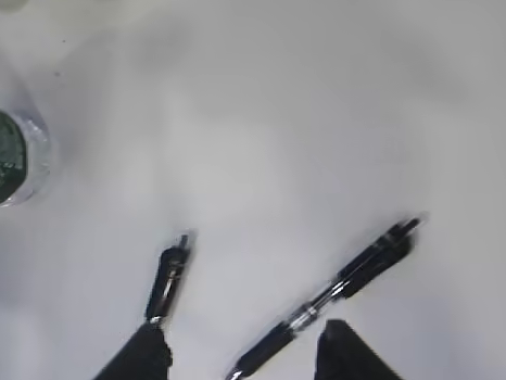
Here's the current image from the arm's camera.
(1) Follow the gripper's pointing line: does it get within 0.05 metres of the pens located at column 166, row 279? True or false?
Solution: False
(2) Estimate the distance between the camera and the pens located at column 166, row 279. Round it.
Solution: 0.32 metres
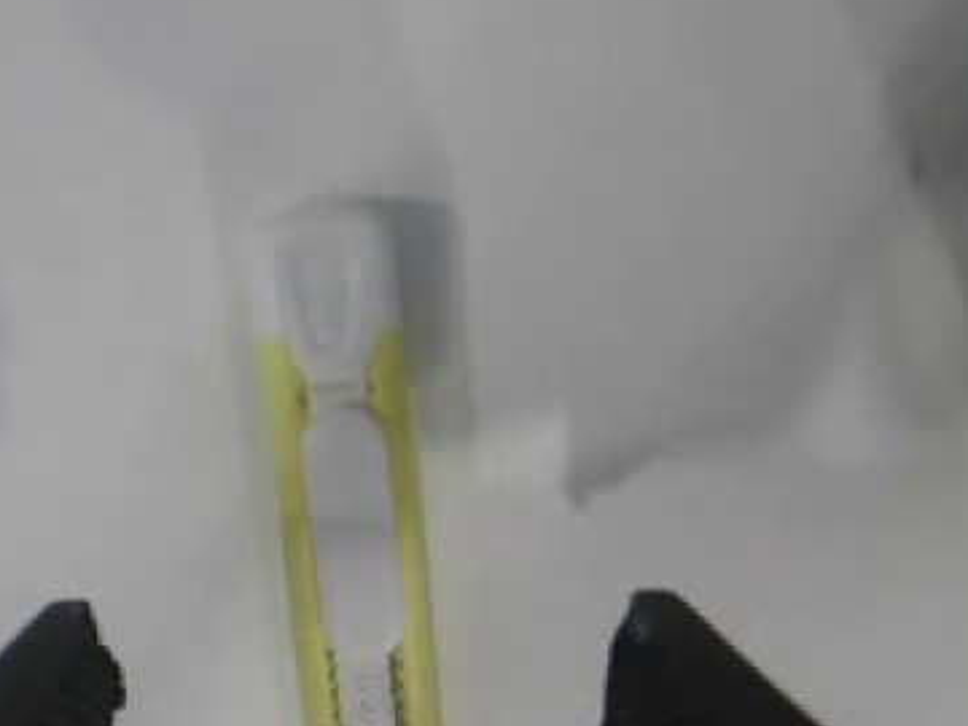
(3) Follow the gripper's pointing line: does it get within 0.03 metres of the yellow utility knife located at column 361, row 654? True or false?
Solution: True
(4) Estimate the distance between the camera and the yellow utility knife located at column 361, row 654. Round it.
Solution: 0.14 metres
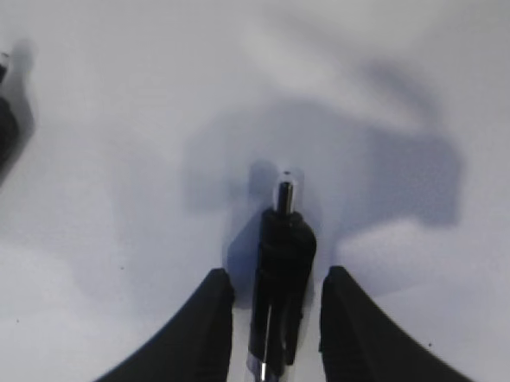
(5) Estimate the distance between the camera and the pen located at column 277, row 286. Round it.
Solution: 0.12 metres
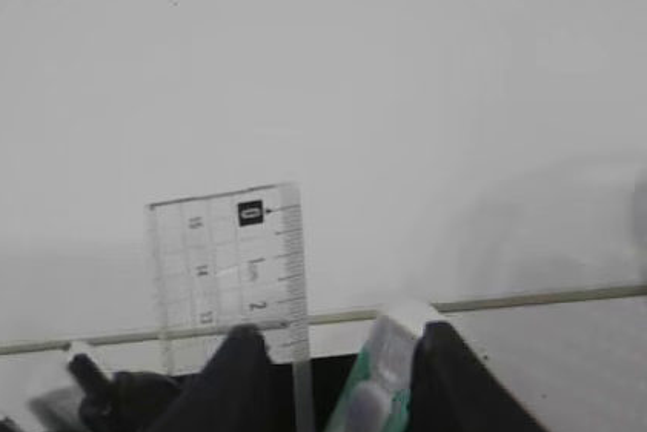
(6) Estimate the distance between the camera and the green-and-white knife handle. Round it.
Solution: 0.15 metres
